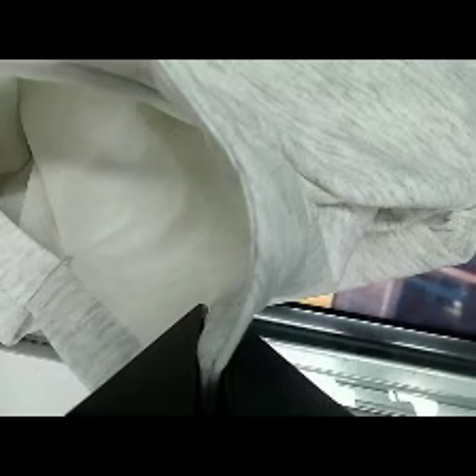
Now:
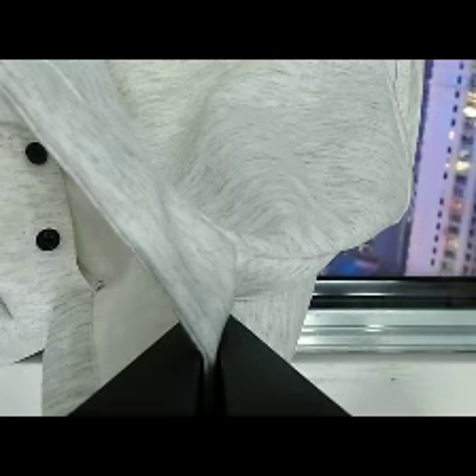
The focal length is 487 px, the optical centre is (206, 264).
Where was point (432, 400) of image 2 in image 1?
out of view
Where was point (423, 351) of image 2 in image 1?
out of view
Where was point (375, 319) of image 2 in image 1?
[409, 377]
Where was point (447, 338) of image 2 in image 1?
out of view
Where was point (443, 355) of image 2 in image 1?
out of view
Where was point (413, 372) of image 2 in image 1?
out of view
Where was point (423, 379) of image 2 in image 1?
out of view
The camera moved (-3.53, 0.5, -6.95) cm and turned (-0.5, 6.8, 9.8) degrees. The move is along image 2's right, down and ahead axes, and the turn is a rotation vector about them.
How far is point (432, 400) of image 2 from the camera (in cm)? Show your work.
Same point in image 1: out of view, so can't triangulate
Depth by eye ≈ 43.0 cm
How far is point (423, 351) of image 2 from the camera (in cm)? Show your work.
Same point in image 1: out of view, so can't triangulate
Depth by eye ≈ 41.8 cm
